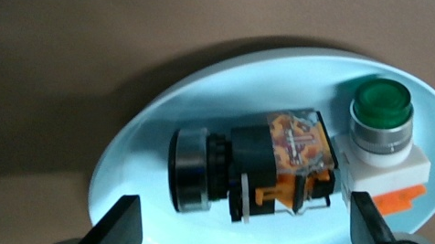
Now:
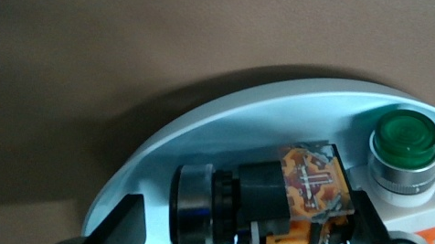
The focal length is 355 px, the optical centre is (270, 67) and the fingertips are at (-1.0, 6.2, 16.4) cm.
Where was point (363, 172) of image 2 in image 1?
[345, 138]
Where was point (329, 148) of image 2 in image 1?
[314, 115]
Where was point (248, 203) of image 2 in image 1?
[239, 159]
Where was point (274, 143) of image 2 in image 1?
[263, 110]
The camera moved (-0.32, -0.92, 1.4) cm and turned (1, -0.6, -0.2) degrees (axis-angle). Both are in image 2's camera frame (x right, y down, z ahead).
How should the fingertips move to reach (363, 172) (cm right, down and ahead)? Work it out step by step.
In image 1: (345, 138)
Lens distortion: small
With the camera's turn undone = (345, 138) rotated by (-1, 0.6, 0.2) degrees = (349, 145)
Shift in y = 145 - 172 = -27 px
Pixels from centre = 145 - 67 = 78 px
Depth = (focal length * move down - pixels from centre * move ahead) / shift = (355 * (-0.92) - 78 * 1.4) / (-27) = (-326.6 - 109.2) / (-27) = -435.8 / (-27) = 16.1 cm
Right of the camera = (x - centre x) * depth / focal length = (363 - 270) * 16.1 / 355 = 4.2 cm
Down from the camera = (y - centre y) * depth / focal length = (172 - 67) * 16.1 / 355 = 4.8 cm
Offset = (right, down, depth) - fingertips = (4.2, 4.8, 16.1) - (-1.0, 6.2, 16.4) = (5.2, -1.4, -0.3) cm
If I closed now, would that point be between the fingertips? no
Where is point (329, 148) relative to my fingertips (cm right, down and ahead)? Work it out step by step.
In image 1: (314, 115)
Lens distortion: small
With the camera's turn undone = (314, 115) rotated by (-1, 0.6, 0.2) degrees = (318, 122)
Shift in y = 122 - 148 = -26 px
Pixels from centre = 122 - 67 = 55 px
Depth = (focal length * move down - pixels from centre * move ahead) / shift = (355 * (-0.92) - 55 * 1.4) / (-26) = (-326.6 - 77) / (-26) = -403.6 / (-26) = 15.5 cm
Right of the camera = (x - centre x) * depth / focal length = (329 - 270) * 15.5 / 355 = 2.6 cm
Down from the camera = (y - centre y) * depth / focal length = (148 - 67) * 15.5 / 355 = 3.5 cm
Offset = (right, down, depth) - fingertips = (2.6, 3.5, 15.5) - (-1.0, 6.2, 16.4) = (3.6, -2.7, -0.9) cm
If I closed now, would that point be between the fingertips? no
